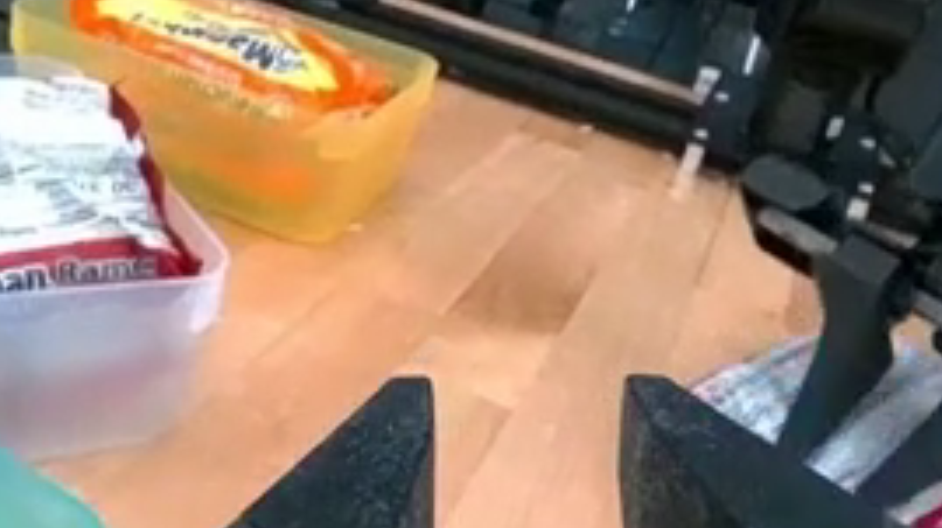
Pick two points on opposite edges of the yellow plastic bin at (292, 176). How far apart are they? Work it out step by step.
Actual size ≈ 18.8 cm
Edge pixels: (12, 37), (400, 160)
Apparent size = sqrt((400 - 12)^2 + (160 - 37)^2) = 407 px
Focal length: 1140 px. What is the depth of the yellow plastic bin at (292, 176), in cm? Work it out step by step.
Depth = focal length * actual size / apparent size = 1140 * 18.8 / 407 = 52.7 cm
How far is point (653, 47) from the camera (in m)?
3.62
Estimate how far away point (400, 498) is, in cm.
7.8
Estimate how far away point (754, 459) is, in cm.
8.6
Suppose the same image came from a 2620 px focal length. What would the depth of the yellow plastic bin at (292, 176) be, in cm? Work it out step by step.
Depth = focal length * actual size / apparent size = 2620 * 18.8 / 407 = 121.0 cm
